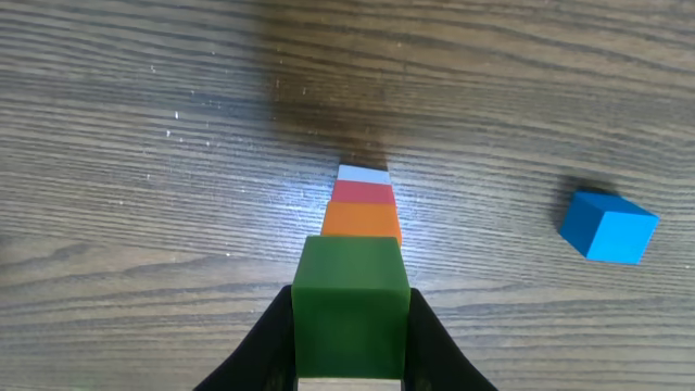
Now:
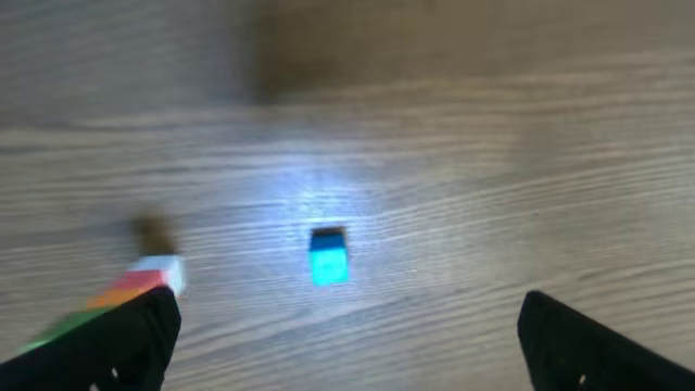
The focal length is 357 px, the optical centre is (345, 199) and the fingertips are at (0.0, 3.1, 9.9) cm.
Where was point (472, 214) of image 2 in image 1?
out of view
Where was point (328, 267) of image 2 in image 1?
[620, 238]
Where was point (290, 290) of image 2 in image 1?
[511, 254]
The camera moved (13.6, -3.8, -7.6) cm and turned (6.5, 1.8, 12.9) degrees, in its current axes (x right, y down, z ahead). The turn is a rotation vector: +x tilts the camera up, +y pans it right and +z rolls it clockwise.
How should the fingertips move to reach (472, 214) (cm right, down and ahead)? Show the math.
Same point in image 1: out of view, so can't triangulate
Depth by eye ≈ 27.0 cm
Right of the camera = (x - centre x) * depth / focal length = (472 - 345) * 27.0 / 357 = 9.6 cm
Down from the camera = (y - centre y) * depth / focal length = (214 - 199) * 27.0 / 357 = 1.1 cm
From the fingertips = (right, down, depth) - fingertips = (9.6, 1.1, 27.0) - (0.0, 3.1, 9.9) = (9.6, -2.0, 17.1) cm
Between the fingers? no
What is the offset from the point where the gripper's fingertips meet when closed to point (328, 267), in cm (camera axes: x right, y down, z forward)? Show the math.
Same point in image 1: (620, 238)
Lens distortion: small
With the camera's turn undone = (620, 238) rotated by (-6.5, -1.8, -12.9) degrees = (611, 217)
Shift in x = 611 - 328 = 283 px
Pixels from centre = 611 - 345 = 266 px
Depth = (focal length * move right - pixels from centre * move ahead) / shift = (357 * 13.6 - 266 * (-7.6)) / 283 = (4855.2 - (-2021.6)) / 283 = 6876.8 / 283 = 24.3 cm
Right of the camera = (x - centre x) * depth / focal length = (328 - 345) * 24.3 / 357 = -1.2 cm
Down from the camera = (y - centre y) * depth / focal length = (267 - 199) * 24.3 / 357 = 4.6 cm
From the fingertips = (right, down, depth) - fingertips = (-1.2, 4.6, 24.3) - (0.0, 3.1, 9.9) = (-1.2, 1.5, 14.4) cm
Between the fingers? no
